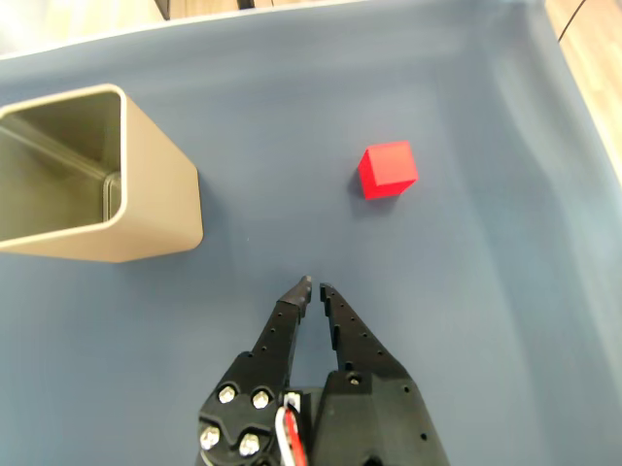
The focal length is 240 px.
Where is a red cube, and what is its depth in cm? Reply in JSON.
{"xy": [389, 168], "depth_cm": 15.8}
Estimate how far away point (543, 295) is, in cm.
16.9
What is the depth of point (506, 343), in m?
0.17
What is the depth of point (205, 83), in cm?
19.7
